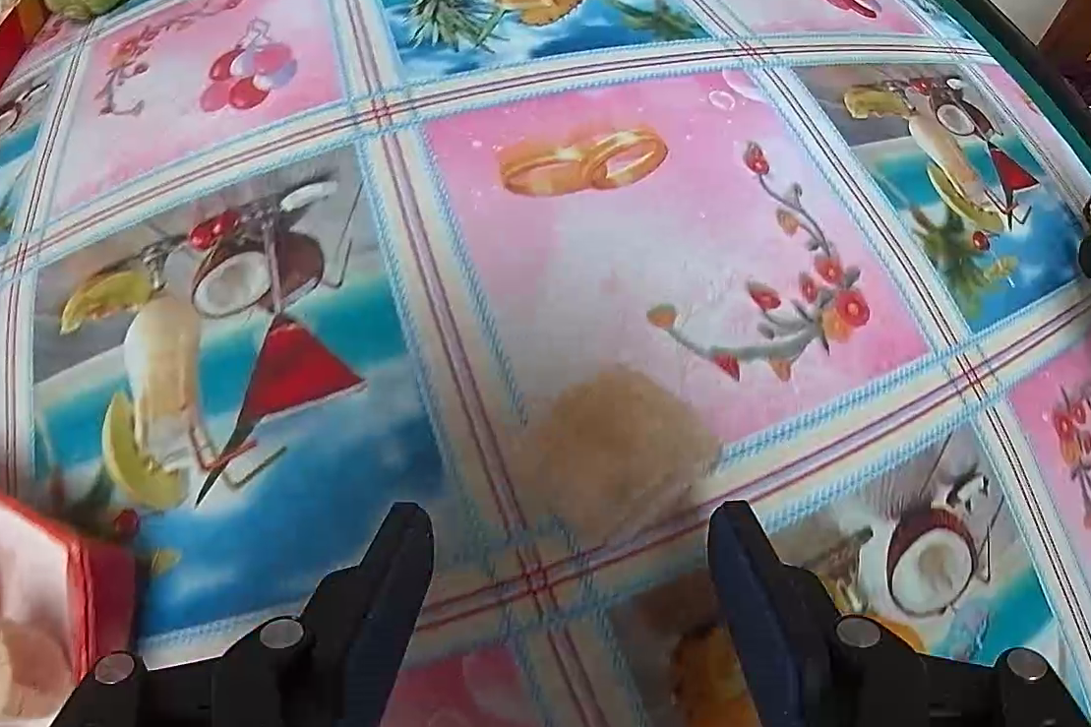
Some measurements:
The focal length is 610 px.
the pale banana slice_width (cm): 4.1
d(the pale banana slice at pixel column 619, row 438, the red-rimmed white tray at pixel column 99, row 587) (cm): 12.3
